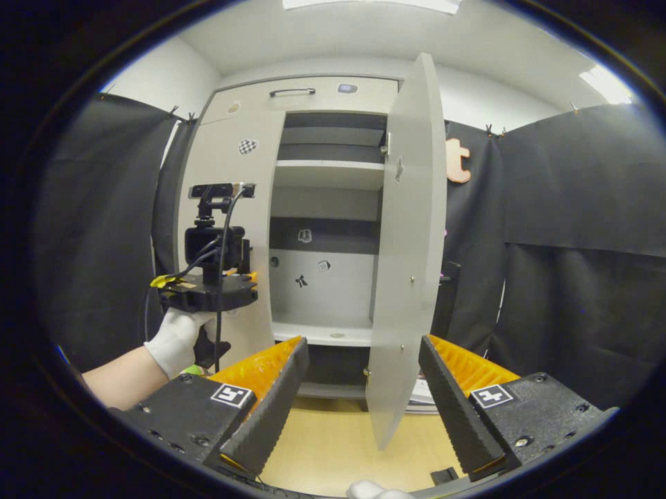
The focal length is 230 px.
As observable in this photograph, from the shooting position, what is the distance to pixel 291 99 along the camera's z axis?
0.966ft

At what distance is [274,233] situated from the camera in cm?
55.3

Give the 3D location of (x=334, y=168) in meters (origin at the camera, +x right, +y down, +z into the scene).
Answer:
(0.000, -0.144, 0.330)

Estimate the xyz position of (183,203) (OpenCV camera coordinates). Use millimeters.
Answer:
(-258, -89, 310)

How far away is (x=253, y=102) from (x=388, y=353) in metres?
0.491

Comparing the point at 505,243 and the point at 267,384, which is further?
the point at 505,243

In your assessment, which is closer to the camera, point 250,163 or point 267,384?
point 267,384

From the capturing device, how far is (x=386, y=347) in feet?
0.814

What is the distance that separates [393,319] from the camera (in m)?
0.229

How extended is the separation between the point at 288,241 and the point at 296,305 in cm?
19.6

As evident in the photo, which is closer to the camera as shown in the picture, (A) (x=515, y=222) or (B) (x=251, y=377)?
(B) (x=251, y=377)

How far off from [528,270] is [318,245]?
73.3 centimetres

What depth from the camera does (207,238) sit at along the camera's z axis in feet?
0.662

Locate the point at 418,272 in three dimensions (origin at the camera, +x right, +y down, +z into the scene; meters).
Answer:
(0.064, 0.020, 0.157)

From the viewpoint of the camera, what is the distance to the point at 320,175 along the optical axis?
1.261 ft

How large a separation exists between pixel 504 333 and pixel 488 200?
2.010 feet

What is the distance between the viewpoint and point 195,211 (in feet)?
1.019

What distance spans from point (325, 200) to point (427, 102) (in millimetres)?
423

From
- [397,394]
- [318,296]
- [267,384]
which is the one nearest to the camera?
[267,384]

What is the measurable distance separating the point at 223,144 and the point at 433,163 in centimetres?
33.4

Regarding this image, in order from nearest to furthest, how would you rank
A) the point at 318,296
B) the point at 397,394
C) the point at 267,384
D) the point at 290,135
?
the point at 267,384 → the point at 397,394 → the point at 290,135 → the point at 318,296

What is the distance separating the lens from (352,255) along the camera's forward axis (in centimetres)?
55.9

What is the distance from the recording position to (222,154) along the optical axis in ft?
0.992
